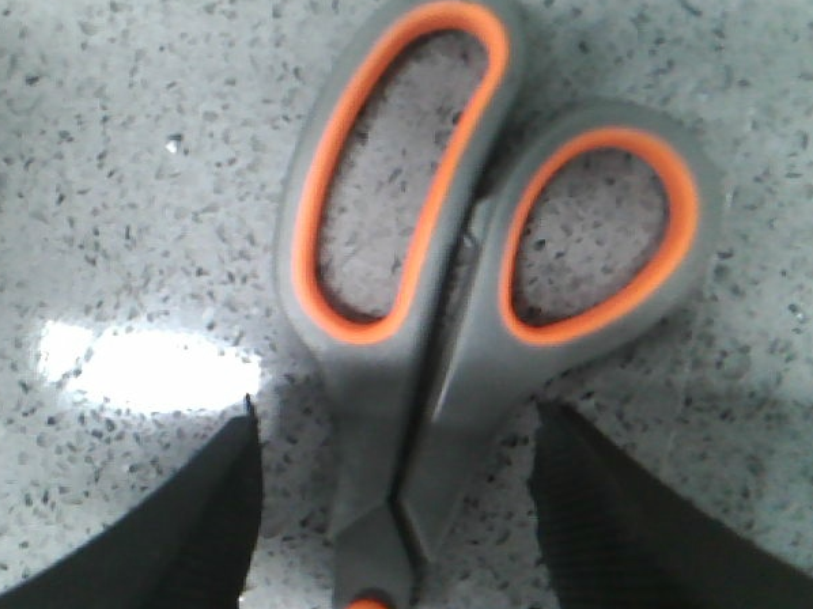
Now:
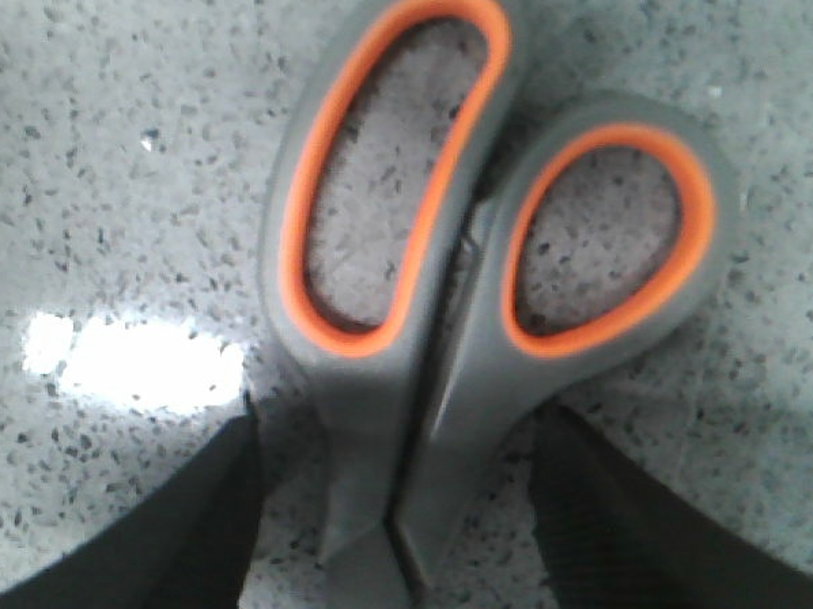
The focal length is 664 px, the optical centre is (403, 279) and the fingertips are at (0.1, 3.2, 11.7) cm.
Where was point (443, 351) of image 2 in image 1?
[445, 340]
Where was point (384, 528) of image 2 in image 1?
[388, 506]
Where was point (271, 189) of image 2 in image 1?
[285, 189]
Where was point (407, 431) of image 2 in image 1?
[410, 415]
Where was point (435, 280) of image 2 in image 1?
[438, 273]
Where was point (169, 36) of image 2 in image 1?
[193, 47]
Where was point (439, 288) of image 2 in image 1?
[441, 281]
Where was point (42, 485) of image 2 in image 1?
[69, 466]
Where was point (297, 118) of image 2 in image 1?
[310, 123]
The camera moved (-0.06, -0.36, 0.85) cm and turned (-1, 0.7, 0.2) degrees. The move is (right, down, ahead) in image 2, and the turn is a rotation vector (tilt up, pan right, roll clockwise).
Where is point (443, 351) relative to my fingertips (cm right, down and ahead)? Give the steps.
Same point in image 1: (445, 340)
Lens distortion: small
Corrected for the turn = (445, 340) rotated by (1, -0.7, -0.2) degrees = (437, 328)
Disparity in y = 328 - 351 = -23 px
Pixels from centre = 328 - 279 = 49 px
Depth = (focal length · move down - pixels from centre · move ahead) / disparity = (664 · (-0.36) - 49 · 0.85) / (-23) = (-239.04 - 41.65) / (-23) = -280.69 / (-23) = 12.2 cm
Right of the camera = (x - centre x) · depth / focal length = (443 - 403) · 12.2 / 664 = 0.7 cm
Down from the camera = (y - centre y) · depth / focal length = (351 - 279) · 12.2 / 664 = 1.3 cm
From the fingertips = (right, down, depth) - fingertips = (0.7, 1.3, 12.2) - (0.1, 3.2, 11.7) = (0.6, -1.9, 0.5) cm
Between the fingers? maybe
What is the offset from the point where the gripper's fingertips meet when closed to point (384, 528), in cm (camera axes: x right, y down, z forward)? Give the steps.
Same point in image 1: (388, 506)
Lens distortion: small
Corrected for the turn = (388, 506) rotated by (1, -0.7, -0.2) degrees = (381, 493)
Disparity in y = 493 - 528 = -35 px
Pixels from centre = 493 - 279 = 214 px
Depth = (focal length · move down - pixels from centre · move ahead) / disparity = (664 · (-0.36) - 214 · 0.85) / (-35) = (-239.04 - 181.9) / (-35) = -420.94 / (-35) = 12.0 cm
Right of the camera = (x - centre x) · depth / focal length = (384 - 403) · 12.0 / 664 = -0.3 cm
Down from the camera = (y - centre y) · depth / focal length = (528 - 279) · 12.0 / 664 = 4.5 cm
From the fingertips = (right, down, depth) - fingertips = (-0.3, 4.5, 12.0) - (0.1, 3.2, 11.7) = (-0.4, 1.3, 0.3) cm
Between the fingers? maybe
